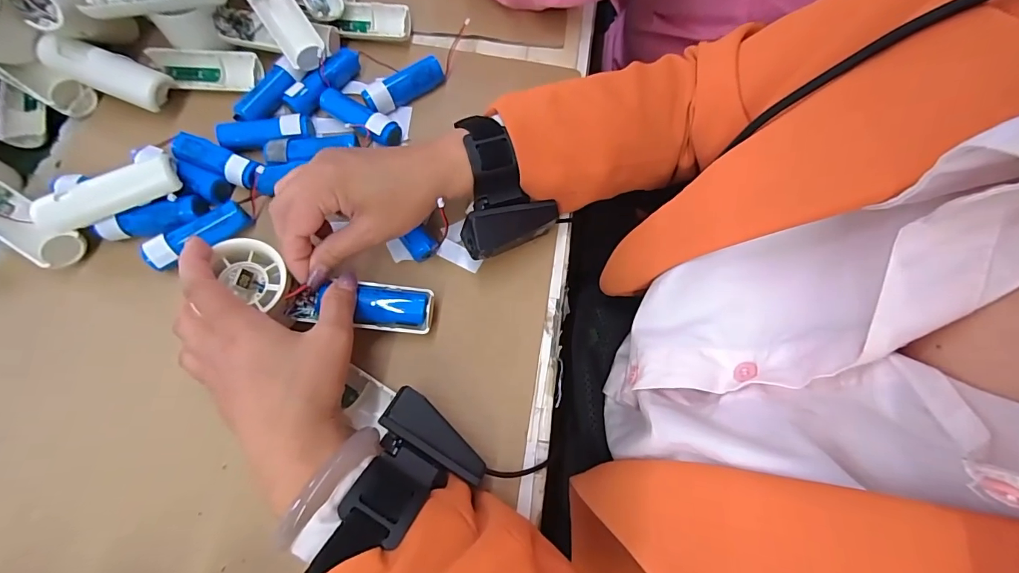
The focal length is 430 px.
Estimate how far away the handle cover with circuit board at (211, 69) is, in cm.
37.9
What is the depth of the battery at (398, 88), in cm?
37.9
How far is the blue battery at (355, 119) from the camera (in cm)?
36.8
